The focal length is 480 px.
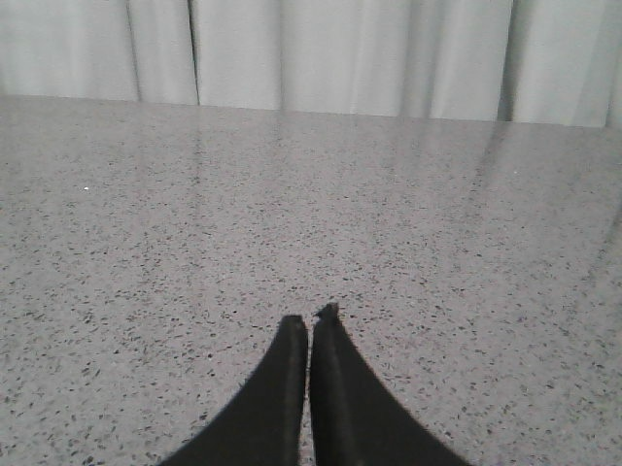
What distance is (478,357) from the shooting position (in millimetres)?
232

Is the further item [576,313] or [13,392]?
[576,313]

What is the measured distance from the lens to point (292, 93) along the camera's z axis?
64.1cm

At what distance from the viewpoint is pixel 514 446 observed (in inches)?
7.43

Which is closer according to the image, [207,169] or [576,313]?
[576,313]

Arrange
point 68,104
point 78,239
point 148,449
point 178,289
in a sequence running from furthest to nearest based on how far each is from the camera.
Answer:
point 68,104 > point 78,239 > point 178,289 > point 148,449

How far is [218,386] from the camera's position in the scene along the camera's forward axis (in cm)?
20.6

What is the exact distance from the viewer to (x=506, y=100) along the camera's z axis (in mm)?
659

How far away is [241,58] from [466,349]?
1.536 ft

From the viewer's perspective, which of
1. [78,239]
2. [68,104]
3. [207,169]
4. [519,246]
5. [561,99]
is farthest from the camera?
[561,99]

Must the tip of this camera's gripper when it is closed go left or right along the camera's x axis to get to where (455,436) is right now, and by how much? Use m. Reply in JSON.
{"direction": "right", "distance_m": 0.057}

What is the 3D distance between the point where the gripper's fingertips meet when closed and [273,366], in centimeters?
3.0

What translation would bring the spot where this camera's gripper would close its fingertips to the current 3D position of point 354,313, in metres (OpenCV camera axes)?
(0.023, 0.020, 0.141)

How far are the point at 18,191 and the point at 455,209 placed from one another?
0.339 meters

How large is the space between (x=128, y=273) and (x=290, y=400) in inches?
8.88

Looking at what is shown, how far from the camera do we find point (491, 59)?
0.618m

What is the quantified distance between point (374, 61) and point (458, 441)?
19.58 inches

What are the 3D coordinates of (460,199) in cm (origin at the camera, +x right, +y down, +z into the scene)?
(12.5, -1.2, 40.6)

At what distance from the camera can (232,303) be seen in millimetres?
258

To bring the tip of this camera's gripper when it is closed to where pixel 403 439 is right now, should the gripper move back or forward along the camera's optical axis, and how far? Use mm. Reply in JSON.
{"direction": "back", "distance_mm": 49}

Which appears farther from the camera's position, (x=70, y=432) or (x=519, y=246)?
(x=519, y=246)

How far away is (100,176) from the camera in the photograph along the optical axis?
1.317 ft

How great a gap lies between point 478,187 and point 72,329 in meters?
0.342

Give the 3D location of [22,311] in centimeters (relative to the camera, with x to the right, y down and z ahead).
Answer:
(-14.5, 4.9, 24.3)

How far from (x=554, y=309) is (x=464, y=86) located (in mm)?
420

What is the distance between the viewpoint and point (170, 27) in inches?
22.45

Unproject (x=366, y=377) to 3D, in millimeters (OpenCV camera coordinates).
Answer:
(10, 29, 85)
